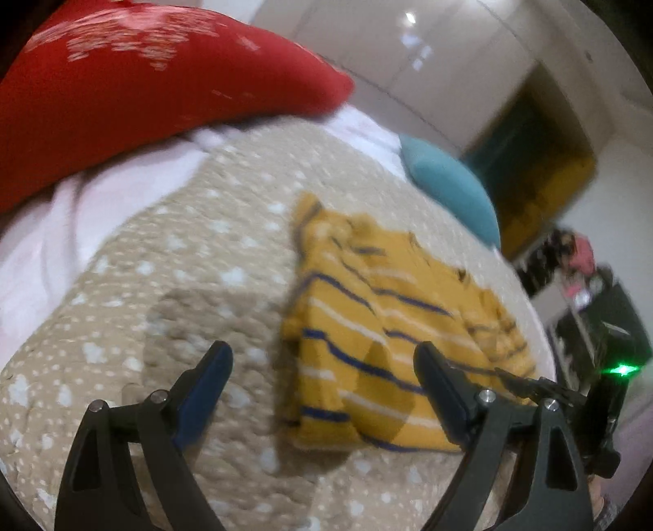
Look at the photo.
**Question:** how far away is point (358, 325) from the striped shirt at (367, 339)
[inches] Tell me briefly.
**Answer:** About 0.4 inches apart.

**Question:** camera to the striped shirt at (367, 339) distance pls
[inches] Answer in a sentence.
**Answer:** The depth is 6.0 inches.

**Question:** What depth does the camera see point (499, 379) at? [inches] Tell me briefly.
**Answer:** About 6.3 inches from the camera.

**Question:** Could you check which is nearer to the camera, point (129, 262) or point (453, 377)? Tell me briefly.
**Answer:** point (453, 377)

**Question:** Could you work out the distance between point (244, 426) and point (499, 379)? [inches] Tell me briefly.
**Answer:** Looks like 7.9 inches.

**Question:** How far is point (358, 325) from where the picture was taken? [inches] Answer in a sentence.
**Answer:** It's 6.2 inches away.

**Question:** How far does the camera sit from point (192, 428)? [inches] Tell me briefly.
**Answer:** About 2.5 inches from the camera.

